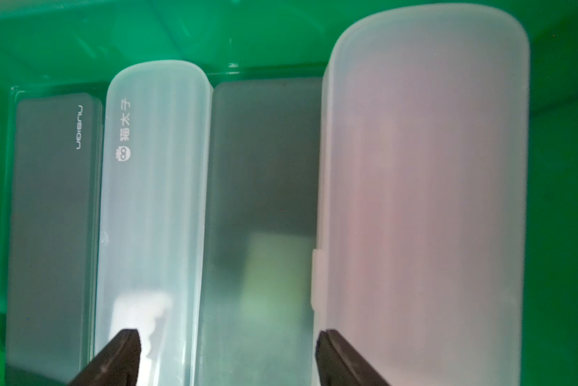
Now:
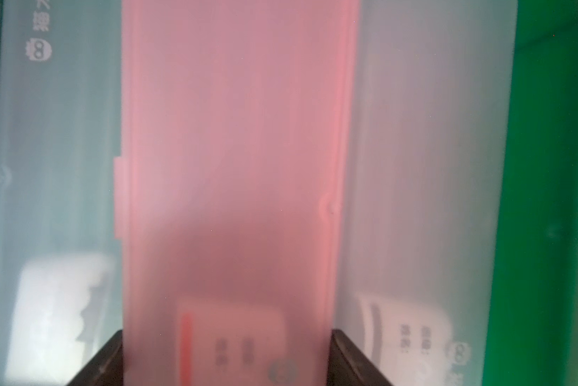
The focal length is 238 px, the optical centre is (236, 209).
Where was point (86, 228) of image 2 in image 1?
[152, 275]
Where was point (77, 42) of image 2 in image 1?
[146, 145]
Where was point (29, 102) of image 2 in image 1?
[118, 189]
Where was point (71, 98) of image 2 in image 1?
[142, 183]
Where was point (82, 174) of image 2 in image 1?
[149, 237]
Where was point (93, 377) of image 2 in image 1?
on the gripper
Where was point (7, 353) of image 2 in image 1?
hidden
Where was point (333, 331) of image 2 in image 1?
on the gripper
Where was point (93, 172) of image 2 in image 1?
[157, 235]
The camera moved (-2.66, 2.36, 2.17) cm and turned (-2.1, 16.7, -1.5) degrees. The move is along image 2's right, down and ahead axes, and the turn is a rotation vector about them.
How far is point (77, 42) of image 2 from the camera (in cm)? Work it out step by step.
Same point in image 1: (146, 145)
Lens distortion: small, but non-square pixels can throw off triangulation
Depth by eye ≈ 10.5 cm
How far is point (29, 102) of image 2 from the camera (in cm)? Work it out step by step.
Same point in image 1: (118, 189)
Lens distortion: small, but non-square pixels can throw off triangulation
Depth by eye ≈ 10.3 cm
